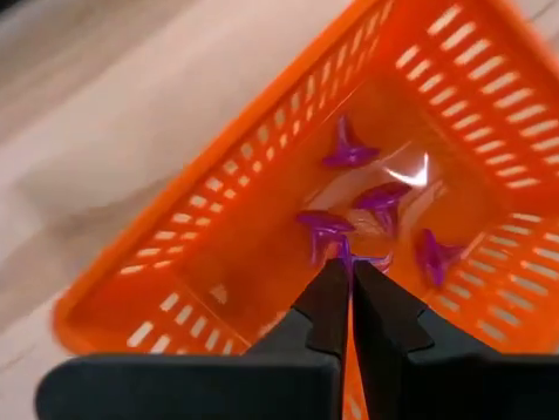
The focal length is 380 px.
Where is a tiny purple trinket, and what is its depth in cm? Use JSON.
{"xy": [352, 154], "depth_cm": 15.7}
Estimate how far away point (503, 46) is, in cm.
11.7
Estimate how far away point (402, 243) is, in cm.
16.2
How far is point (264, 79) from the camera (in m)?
0.155
